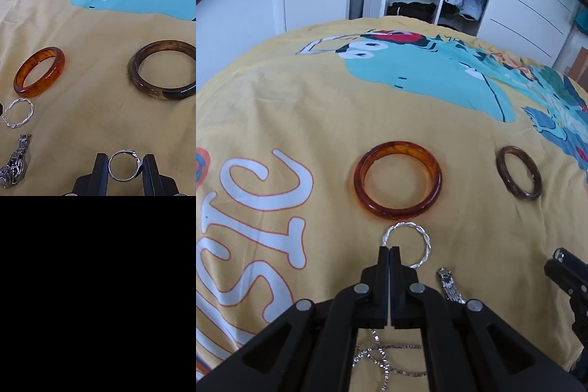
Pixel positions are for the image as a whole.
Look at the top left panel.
Say which is more distant from the camera: point (22,88) or point (104,26). Point (104,26)
What's the distance to point (14,154) from the camera position? A rough figure will do. Around 18 cm
Point (4,121) or point (85,113): which one is farther away from the camera? Point (4,121)
point (27,83) further than 10 cm from cam Yes
